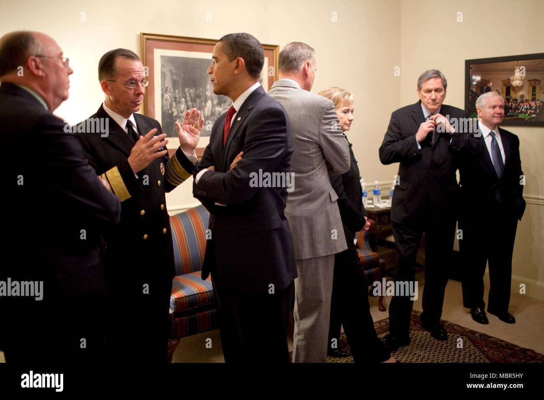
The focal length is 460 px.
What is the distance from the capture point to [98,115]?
216 centimetres

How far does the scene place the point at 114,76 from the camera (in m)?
2.11

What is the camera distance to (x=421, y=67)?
5371 millimetres

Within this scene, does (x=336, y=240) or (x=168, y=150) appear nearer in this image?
(x=336, y=240)

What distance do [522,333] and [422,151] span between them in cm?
171

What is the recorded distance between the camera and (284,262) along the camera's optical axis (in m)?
1.92

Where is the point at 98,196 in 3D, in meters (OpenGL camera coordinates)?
(-0.58, 0.01, -1.54)

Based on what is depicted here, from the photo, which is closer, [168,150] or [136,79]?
[136,79]

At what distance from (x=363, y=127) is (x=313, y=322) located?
339 cm

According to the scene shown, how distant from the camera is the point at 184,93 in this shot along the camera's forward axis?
4020 mm

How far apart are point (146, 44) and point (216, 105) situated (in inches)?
31.6

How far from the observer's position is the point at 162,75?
3887 mm

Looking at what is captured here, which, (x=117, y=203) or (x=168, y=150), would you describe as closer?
(x=117, y=203)

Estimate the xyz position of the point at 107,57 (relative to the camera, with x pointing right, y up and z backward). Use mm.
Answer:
(-767, 665, -2135)

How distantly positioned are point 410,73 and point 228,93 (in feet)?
13.6

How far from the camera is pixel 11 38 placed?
1.46 m

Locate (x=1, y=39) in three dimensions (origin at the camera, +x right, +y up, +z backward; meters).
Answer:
(-0.86, 0.51, -1.45)

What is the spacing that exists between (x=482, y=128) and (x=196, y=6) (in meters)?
2.70

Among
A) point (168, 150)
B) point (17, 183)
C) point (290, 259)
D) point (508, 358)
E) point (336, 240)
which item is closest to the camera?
point (17, 183)

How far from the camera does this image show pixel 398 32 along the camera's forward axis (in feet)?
18.3

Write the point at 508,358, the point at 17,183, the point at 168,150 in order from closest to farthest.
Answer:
1. the point at 17,183
2. the point at 508,358
3. the point at 168,150

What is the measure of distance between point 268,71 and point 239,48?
8.70ft

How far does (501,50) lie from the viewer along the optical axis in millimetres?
4551
